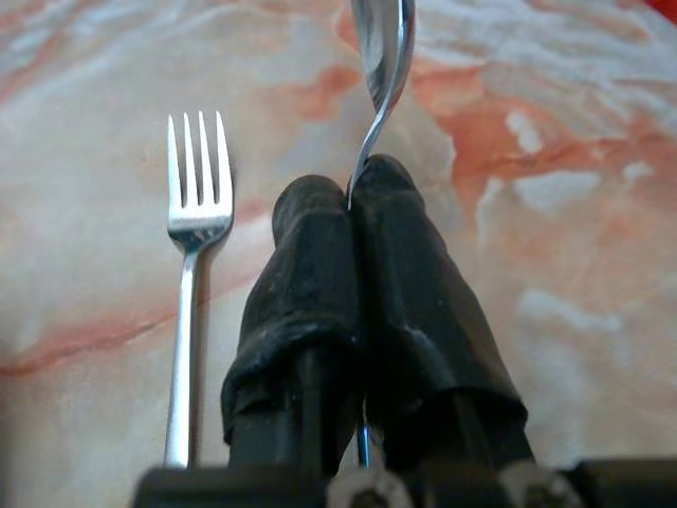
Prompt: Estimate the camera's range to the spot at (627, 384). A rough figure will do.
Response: 0.11 m

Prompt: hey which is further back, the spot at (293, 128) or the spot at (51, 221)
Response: the spot at (293, 128)

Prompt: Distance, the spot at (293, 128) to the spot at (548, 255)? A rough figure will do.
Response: 0.10 m

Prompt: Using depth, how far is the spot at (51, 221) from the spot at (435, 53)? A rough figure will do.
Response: 0.17 m

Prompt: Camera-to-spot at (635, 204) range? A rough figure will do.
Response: 0.14 m

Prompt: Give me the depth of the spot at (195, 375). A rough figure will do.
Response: 0.11 m

